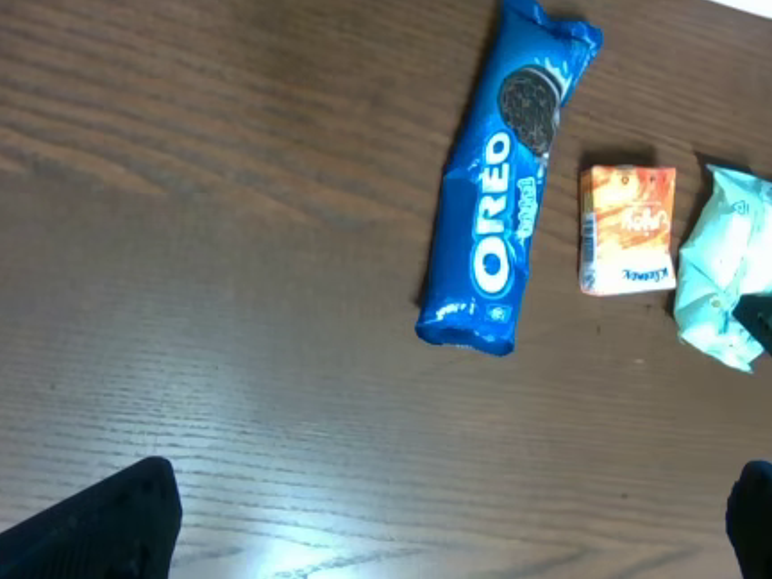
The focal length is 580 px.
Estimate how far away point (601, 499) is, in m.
0.378
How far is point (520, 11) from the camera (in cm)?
31.5
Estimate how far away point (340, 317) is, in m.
0.321
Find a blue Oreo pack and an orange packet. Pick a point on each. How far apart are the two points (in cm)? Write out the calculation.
Blue Oreo pack: pixel (547, 47), depth ~ 31.0 cm
Orange packet: pixel (628, 193), depth ~ 33.1 cm
Offset in the image plane ~ 9.0 cm
Depth offset = 33.1 - 31.0 = 2.1 cm
Distance = sqrt(offset in the image plane**2 + depth offset**2) = sqrt(9.0**2 + 2.1**2) = 9.2 cm
